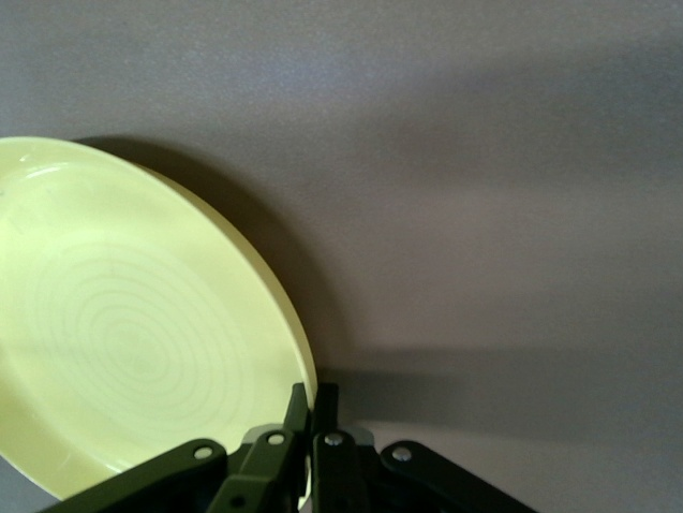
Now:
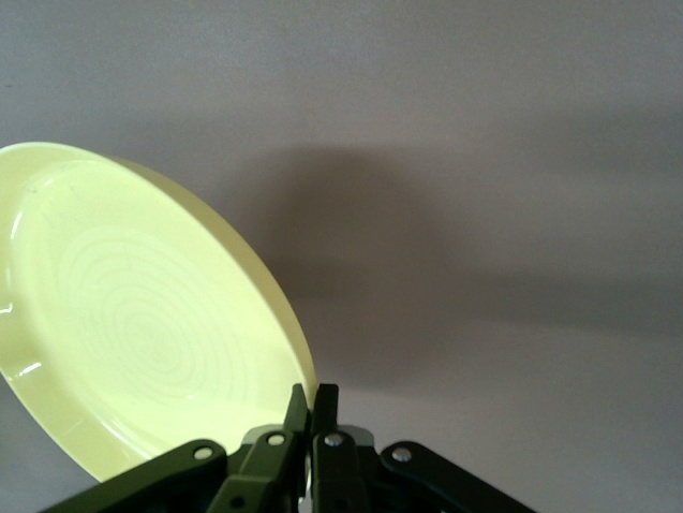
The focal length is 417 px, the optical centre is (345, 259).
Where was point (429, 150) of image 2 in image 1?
[284, 180]
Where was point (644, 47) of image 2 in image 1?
out of view
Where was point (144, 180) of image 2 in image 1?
moved
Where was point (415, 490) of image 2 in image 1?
on the gripper
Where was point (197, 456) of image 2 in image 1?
on the gripper
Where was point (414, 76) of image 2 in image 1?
[228, 45]
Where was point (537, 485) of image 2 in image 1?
out of view
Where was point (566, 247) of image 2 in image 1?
[565, 334]
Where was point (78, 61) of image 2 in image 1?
out of view
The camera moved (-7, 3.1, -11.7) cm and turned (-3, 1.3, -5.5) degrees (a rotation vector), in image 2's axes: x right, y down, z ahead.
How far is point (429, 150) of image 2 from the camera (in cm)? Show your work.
Same point in image 1: (284, 180)
Lens distortion: small
Without the rotation = (284, 180) rotated by (3, -1.3, 5.5) degrees = (283, 151)
Disparity in x = 283 - 429 = -146 px
Pixels from centre = 283 - 345 = -62 px
Depth = (focal length * move right - pixels from centre * move ahead) / disparity = (417 * (-7) - (-62) * (-11.7)) / (-146) = (-2919 - 725.4) / (-146) = -3644.4 / (-146) = 25.0 cm
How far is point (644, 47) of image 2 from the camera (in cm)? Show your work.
Same point in image 1: out of view, so can't triangulate
Depth by eye: about 20.4 cm
